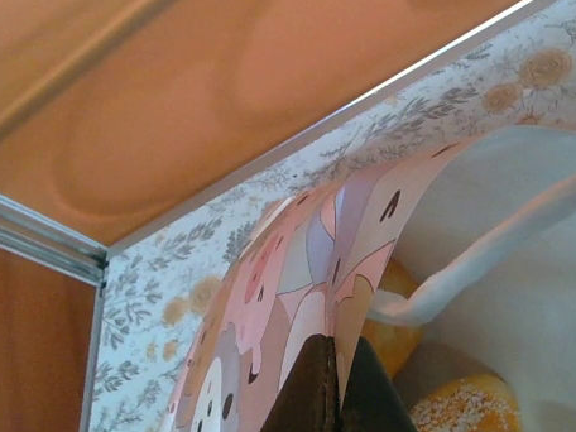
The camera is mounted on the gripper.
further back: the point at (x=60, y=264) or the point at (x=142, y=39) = The point at (x=60, y=264).
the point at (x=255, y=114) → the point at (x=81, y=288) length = 33 cm.
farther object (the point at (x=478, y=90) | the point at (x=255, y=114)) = The point at (x=255, y=114).
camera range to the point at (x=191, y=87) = 48 cm.
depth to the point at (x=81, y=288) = 65 cm.
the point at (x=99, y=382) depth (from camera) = 51 cm.
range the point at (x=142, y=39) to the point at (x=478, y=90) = 30 cm.
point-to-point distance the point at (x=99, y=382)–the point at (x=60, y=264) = 18 cm.
